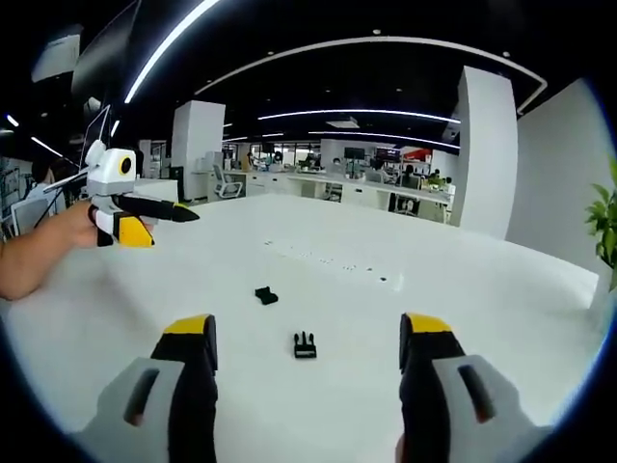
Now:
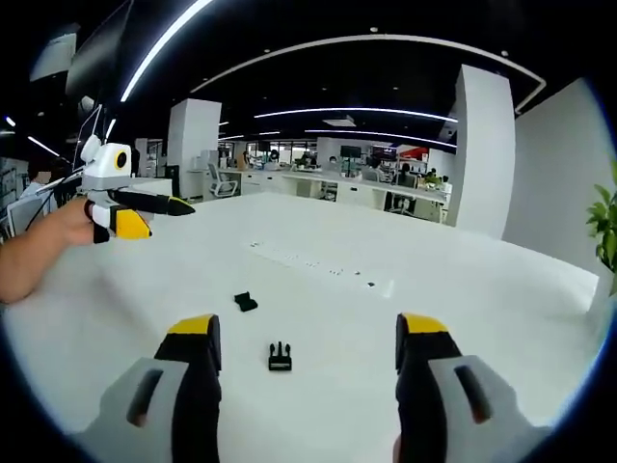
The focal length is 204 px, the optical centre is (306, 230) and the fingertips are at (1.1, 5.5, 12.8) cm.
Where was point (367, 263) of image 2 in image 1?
[375, 261]
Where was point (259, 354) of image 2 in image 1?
[283, 344]
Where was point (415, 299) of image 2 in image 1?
[422, 293]
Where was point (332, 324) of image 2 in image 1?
[349, 316]
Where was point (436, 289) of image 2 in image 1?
[441, 285]
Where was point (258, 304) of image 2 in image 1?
[279, 297]
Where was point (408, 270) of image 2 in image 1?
[415, 267]
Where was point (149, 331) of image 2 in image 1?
[153, 330]
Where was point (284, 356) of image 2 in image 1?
[309, 344]
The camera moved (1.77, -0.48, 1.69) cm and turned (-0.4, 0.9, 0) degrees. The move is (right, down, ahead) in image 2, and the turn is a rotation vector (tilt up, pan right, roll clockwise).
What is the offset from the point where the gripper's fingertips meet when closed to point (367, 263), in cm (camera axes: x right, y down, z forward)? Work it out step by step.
In image 1: (375, 261)
Lens distortion: small
Without the rotation = (375, 261) rotated by (0.4, -0.9, 0) degrees = (371, 259)
Parallax in x = 371 - 367 = 4 px, too small to triangulate
Depth ~ 34.2 cm
Right of the camera ~ 10.7 cm
Down from the camera ~ 5.9 cm
From the fingertips = (right, down, depth) - fingertips = (10.7, 5.9, 34.2) - (1.1, 5.5, 12.8) = (9.6, 0.4, 21.4) cm
Would closing now pinch that exact spot? no
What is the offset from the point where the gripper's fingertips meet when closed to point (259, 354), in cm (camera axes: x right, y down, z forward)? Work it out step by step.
In image 1: (283, 344)
Lens distortion: too large to triangulate
Depth ~ 15.5 cm
Right of the camera ~ -4.2 cm
Down from the camera ~ 11.2 cm
From the fingertips = (right, down, depth) - fingertips = (-4.2, 11.2, 15.5) - (1.1, 5.5, 12.8) = (-5.3, 5.7, 2.7) cm
Would closing now pinch that exact spot? no
